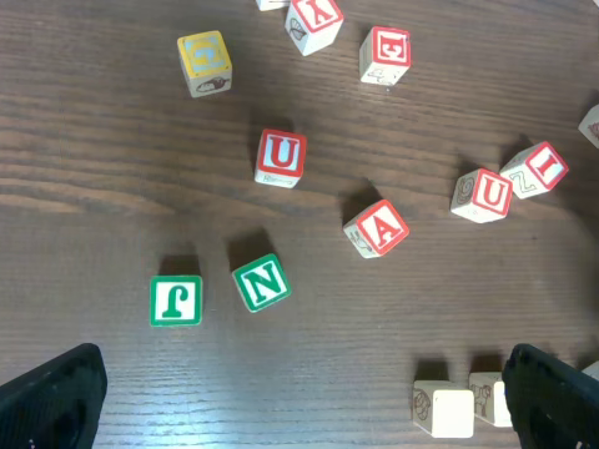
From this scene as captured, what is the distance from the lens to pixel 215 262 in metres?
0.29

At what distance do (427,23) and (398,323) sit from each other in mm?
256

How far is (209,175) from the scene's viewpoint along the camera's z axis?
11.61 inches

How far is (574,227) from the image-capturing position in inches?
13.64

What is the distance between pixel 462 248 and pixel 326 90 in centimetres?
16.7

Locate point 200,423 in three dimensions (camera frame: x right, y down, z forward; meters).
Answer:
(-0.066, 0.133, 0.269)

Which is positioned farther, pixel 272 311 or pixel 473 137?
pixel 473 137

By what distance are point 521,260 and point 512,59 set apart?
180 millimetres

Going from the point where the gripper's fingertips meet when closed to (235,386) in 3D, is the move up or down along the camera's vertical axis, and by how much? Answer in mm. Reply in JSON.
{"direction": "down", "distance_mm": 77}

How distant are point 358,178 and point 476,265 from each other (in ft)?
0.39

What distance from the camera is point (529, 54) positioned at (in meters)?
0.36

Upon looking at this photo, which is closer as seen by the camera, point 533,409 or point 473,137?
point 533,409

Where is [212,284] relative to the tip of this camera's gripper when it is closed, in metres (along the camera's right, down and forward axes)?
(-0.060, 0.009, 0.189)

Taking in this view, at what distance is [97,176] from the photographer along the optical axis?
0.28m

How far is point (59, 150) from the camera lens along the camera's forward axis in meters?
0.28

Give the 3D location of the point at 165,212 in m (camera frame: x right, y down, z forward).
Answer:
(-0.094, -0.008, 0.285)

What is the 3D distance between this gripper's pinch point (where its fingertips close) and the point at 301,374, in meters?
0.20

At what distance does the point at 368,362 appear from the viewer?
297mm

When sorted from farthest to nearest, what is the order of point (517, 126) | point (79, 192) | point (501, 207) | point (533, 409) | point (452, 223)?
point (517, 126)
point (452, 223)
point (501, 207)
point (79, 192)
point (533, 409)

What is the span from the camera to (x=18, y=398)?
2.67 inches

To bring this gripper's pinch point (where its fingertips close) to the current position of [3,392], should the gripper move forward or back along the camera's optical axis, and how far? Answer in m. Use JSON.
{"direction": "back", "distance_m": 0.027}

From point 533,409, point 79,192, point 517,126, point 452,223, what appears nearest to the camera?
point 533,409

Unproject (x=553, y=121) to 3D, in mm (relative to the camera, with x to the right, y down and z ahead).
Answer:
(227, -92, 359)

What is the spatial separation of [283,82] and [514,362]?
0.895 ft

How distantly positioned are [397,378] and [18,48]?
0.36 meters

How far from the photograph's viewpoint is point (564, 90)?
1.201ft

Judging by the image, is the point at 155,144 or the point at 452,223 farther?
the point at 452,223
